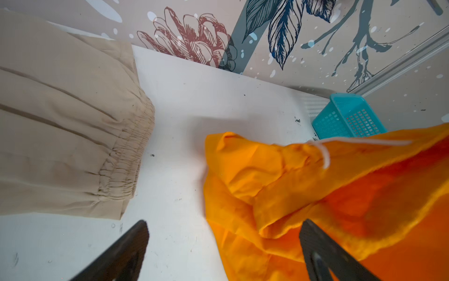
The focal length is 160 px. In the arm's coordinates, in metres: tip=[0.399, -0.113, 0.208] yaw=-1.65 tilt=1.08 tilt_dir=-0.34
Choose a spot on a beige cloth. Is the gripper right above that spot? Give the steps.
Beige cloth: pixel (77, 109)
Where the gripper would land: (167, 237)
Offset right in the image ≈ -0.149 m
Offset up in the image ≈ 0.134 m
Image right, in the arm's axes = (cos(yaw), sin(yaw)) = (cos(-1.65), sin(-1.65)) = (-0.079, -0.997)
Image up, in the arm's axes = (-sin(yaw), cos(yaw)) = (0.997, -0.079)
Move = offset right * image right + offset up * image up = -0.149 * (-0.079, -0.997) + 0.134 * (0.997, -0.079) = (0.145, 0.138) m
Goal = tip + move = (0.399, -0.113) + (0.145, 0.138) = (0.544, 0.025) m
Length of the move = sqrt(0.145^2 + 0.138^2) = 0.200 m
Lined up (within 0.02 m)? 0.200 >= 0.02, so no
